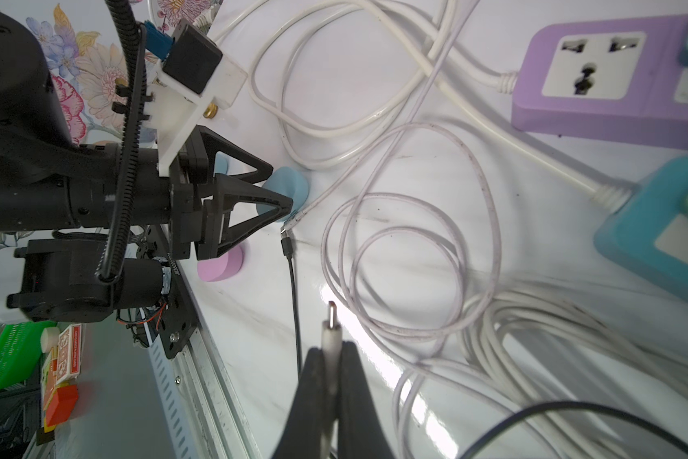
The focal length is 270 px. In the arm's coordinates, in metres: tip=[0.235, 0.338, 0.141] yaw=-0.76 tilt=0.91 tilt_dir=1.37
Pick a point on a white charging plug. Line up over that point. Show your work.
White charging plug: pixel (329, 328)
Going straight down, the gripper lands at: (413, 332)
Offset right in the picture ≈ 0.008 m, ignoring height (the point only appears left of the landing spot because of the viewpoint)
Offset up in the picture ≈ 0.013 m
Picture right, in the arm's axes = (cos(yaw), sin(yaw)) = (cos(-0.76), sin(-0.76)) = (0.725, -0.689)
Picture up, in the arm's axes = (-sin(yaw), cos(yaw)) = (0.689, 0.725)
Move = offset right × picture right + offset up × picture up = 0.008 × (0.725, -0.689) + 0.013 × (0.689, 0.725) = (0.015, 0.004) m
Goal = tip + move = (0.235, 0.338) + (0.015, 0.004) = (0.250, 0.342) m
Distance to move = √(0.015² + 0.004²) = 0.016 m
Lined up to begin with (within 0.02 m)? 0.016 < 0.02, so yes
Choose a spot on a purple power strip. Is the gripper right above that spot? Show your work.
Purple power strip: pixel (599, 82)
Going straight down, the gripper lands at: (413, 332)
Offset right in the picture ≈ 0.109 m
Offset up in the picture ≈ 0.122 m
Picture right, in the arm's axes = (cos(yaw), sin(yaw)) = (cos(-0.76), sin(-0.76)) = (0.725, -0.689)
Picture up, in the arm's axes = (-sin(yaw), cos(yaw)) = (0.689, 0.725)
Move = offset right × picture right + offset up × picture up = 0.109 × (0.725, -0.689) + 0.122 × (0.689, 0.725) = (0.163, 0.013) m
Goal = tip + move = (0.235, 0.338) + (0.163, 0.013) = (0.398, 0.351) m
Distance to move = √(0.163² + 0.013²) = 0.164 m
Lined up (within 0.02 m)? 0.164 ≥ 0.02, so no
